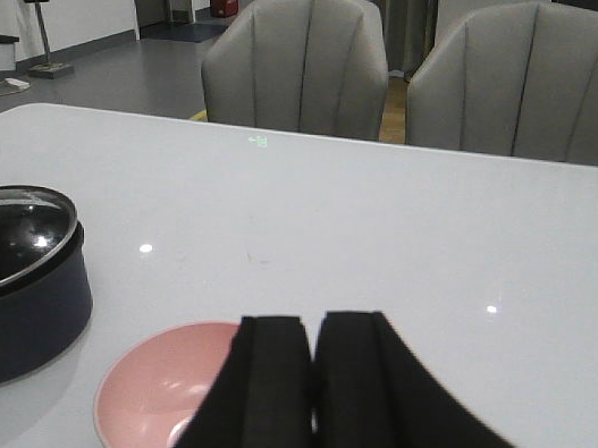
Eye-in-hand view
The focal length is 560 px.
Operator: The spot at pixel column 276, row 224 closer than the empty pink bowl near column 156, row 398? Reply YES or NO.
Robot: NO
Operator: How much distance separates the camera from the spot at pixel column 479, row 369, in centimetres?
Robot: Around 47.9 cm
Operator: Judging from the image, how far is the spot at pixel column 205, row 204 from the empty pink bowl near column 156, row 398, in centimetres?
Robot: Around 36.0 cm
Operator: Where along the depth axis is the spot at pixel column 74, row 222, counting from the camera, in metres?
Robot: Around 0.498 m
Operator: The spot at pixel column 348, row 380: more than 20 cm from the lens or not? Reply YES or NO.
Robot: NO
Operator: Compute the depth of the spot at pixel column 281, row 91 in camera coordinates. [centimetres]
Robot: Around 144.8 cm
